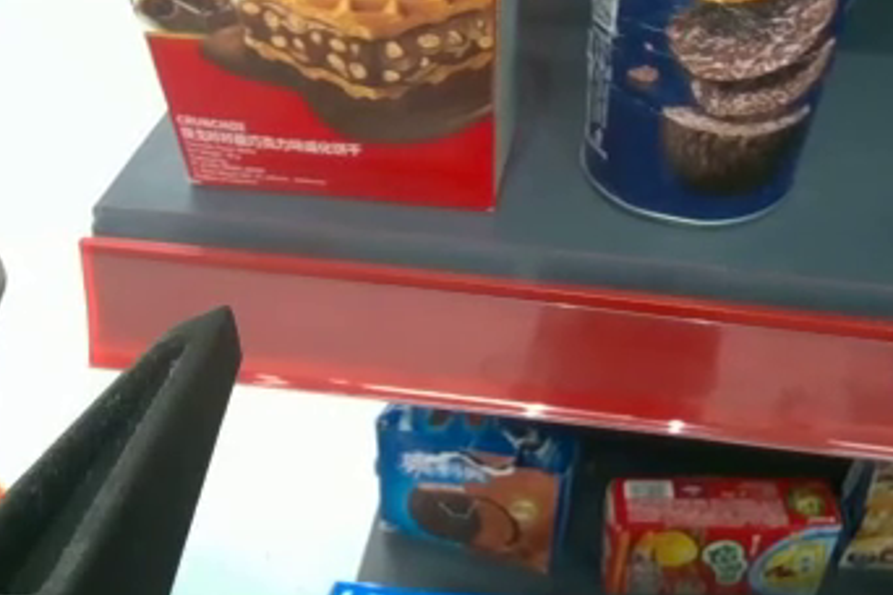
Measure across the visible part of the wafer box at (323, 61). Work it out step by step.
Real size ≈ 9.6 cm
Edge pixels: (155, 61), (510, 61)
Size in the image = 510 − 155 = 355 px
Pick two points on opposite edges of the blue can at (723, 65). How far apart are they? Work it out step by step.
Real size ≈ 6.1 cm
Edge pixels: (587, 59), (825, 71)
Size in the image = √((825 − 587)² + (71 − 59)²) = 238 px
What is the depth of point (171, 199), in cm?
25.1
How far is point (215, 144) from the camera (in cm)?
24.3
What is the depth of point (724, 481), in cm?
55.2
